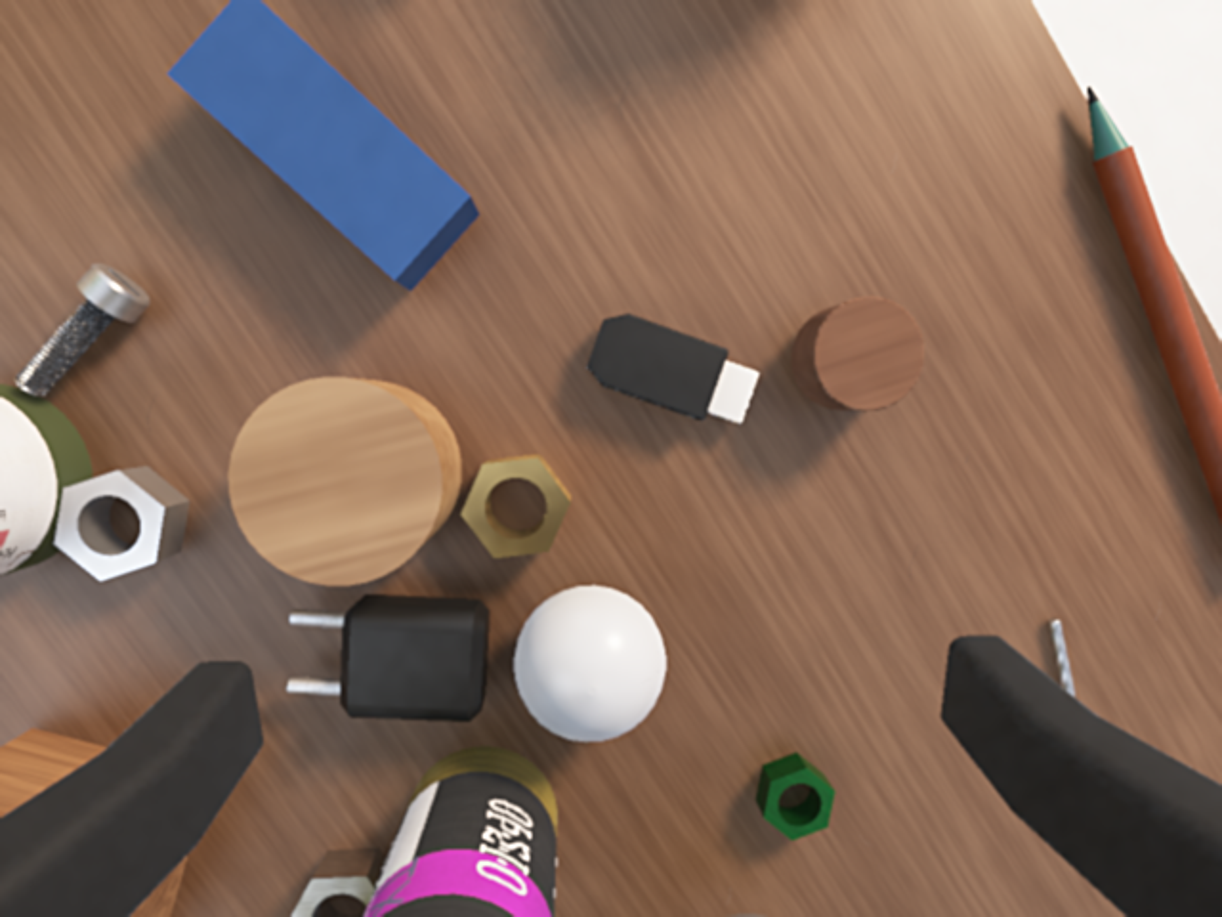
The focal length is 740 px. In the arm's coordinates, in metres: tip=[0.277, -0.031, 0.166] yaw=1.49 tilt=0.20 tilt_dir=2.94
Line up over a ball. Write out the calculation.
Ball: pixel (589, 663)
Spot straight below the gripper: (589, 556)
Gap right in the picture ≈ -0.002 m
Gap up in the picture ≈ -0.018 m
Picture right, in the arm's axes = (cos(yaw), sin(yaw)) = (cos(1.49), sin(1.49)) = (0.081, 0.997)
Picture up, in the arm's axes = (-sin(yaw), cos(yaw)) = (-0.997, 0.081)
Move = gap right × picture right + gap up × picture up = -0.002 × (0.081, 0.997) + (-0.018) × (-0.997, 0.081) = (0.018, -0.003) m
New position = tip + move = (0.277, -0.031) + (0.018, -0.003) = (0.295, -0.034) m
Distance to move = √(0.018² + (-0.003)²) = 0.018 m
Lined up before moving (within 0.02 m)? 0.018 < 0.02, so yes
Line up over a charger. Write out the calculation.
Charger: pixel (405, 658)
Spot straight below the gripper: (589, 556)
Gap right in the picture ≈ -0.049 m
Gap up in the picture ≈ -0.021 m
Picture right, in the arm's axes = (cos(yaw), sin(yaw)) = (cos(1.49), sin(1.49)) = (0.081, 0.997)
Picture up, in the arm's axes = (-sin(yaw), cos(yaw)) = (-0.997, 0.081)
Move = gap right × picture right + gap up × picture up = -0.049 × (0.081, 0.997) + (-0.021) × (-0.997, 0.081) = (0.017, -0.051) m
New position = tip + move = (0.277, -0.031) + (0.017, -0.051) = (0.294, -0.082) m
Distance to move = √(0.017² + (-0.051)²) = 0.054 m
Lined up before moving (within 0.02 m)? 0.054 ≥ 0.02, so no
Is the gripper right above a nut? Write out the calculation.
Nut: pixel (506, 535)
Spot straight below the gripper: (589, 556)
Gap right in the picture ≈ -0.022 m
Gap up in the picture ≈ 0.009 m
Picture right, in the arm's axes = (cos(yaw), sin(yaw)) = (cos(1.49), sin(1.49)) = (0.081, 0.997)
Picture up, in the arm's axes = (-sin(yaw), cos(yaw)) = (-0.997, 0.081)
Move = gap right × picture right + gap up × picture up = -0.022 × (0.081, 0.997) + 0.009 × (-0.997, 0.081) = (-0.011, -0.021) m
New position = tip + move = (0.277, -0.031) + (-0.011, -0.021) = (0.266, -0.052) m
Distance to move = √((-0.011)² + (-0.021)²) = 0.024 m
Lined up (within 0.02 m)? 0.024 ≥ 0.02, so no
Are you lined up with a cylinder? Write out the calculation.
Cylinder: pixel (342, 478)
Spot straight below the gripper: (589, 556)
Gap right in the picture ≈ -0.058 m
Gap up in the picture ≈ 0.028 m
Picture right, in the arm's axes = (cos(yaw), sin(yaw)) = (cos(1.49), sin(1.49)) = (0.081, 0.997)
Picture up, in the arm's axes = (-sin(yaw), cos(yaw)) = (-0.997, 0.081)
Move = gap right × picture right + gap up × picture up = -0.058 × (0.081, 0.997) + 0.028 × (-0.997, 0.081) = (-0.033, -0.056) m
New position = tip + move = (0.277, -0.031) + (-0.033, -0.056) = (0.244, -0.087) m
Distance to move = √((-0.033)² + (-0.056)²) = 0.065 m
Lined up (within 0.02 m)? 0.065 ≥ 0.02, so no
